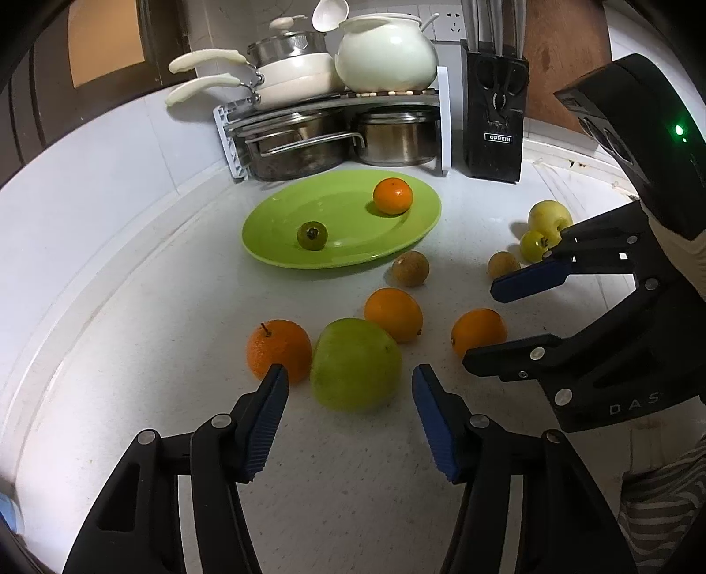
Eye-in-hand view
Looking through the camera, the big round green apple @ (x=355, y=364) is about 118 mm away.
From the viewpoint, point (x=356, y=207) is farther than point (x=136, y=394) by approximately 141 mm.
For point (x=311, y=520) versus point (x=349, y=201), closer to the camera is point (x=311, y=520).
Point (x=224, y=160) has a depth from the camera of 454 mm.
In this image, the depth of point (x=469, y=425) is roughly 70 mm.
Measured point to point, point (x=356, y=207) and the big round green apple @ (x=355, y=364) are 234 mm apart.
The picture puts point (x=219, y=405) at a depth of 158 mm.
